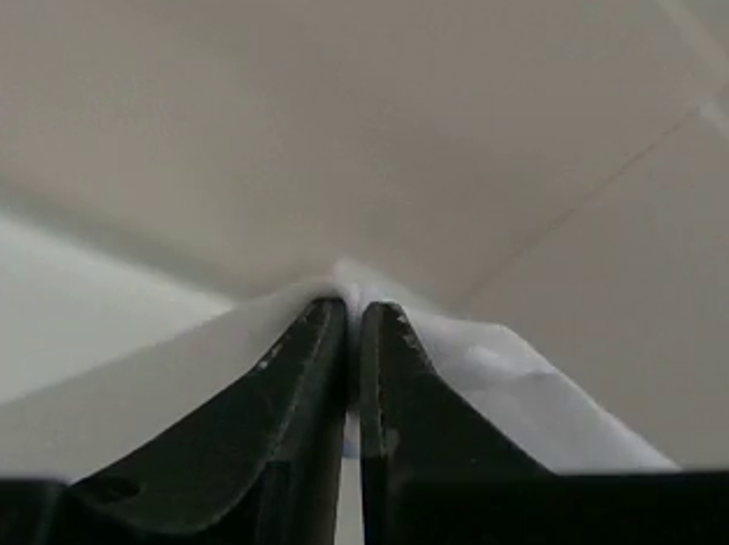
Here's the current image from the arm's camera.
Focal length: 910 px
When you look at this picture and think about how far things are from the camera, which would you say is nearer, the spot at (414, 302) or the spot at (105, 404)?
spot at (105, 404)
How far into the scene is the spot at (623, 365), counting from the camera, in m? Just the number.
1.014
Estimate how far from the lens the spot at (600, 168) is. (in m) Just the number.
1.059
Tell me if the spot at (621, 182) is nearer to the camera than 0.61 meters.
no
